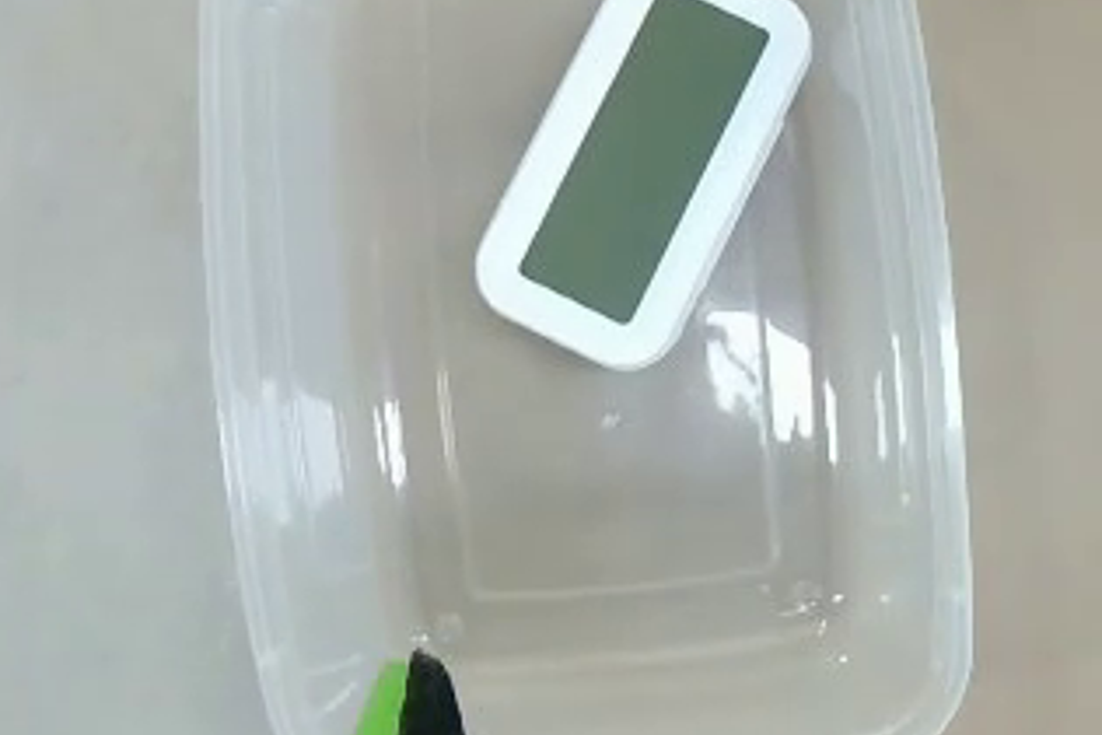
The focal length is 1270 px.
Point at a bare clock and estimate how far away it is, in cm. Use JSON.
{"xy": [645, 155], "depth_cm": 41.5}
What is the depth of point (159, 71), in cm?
131.9
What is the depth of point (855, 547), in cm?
45.1
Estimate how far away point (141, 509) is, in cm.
129.4
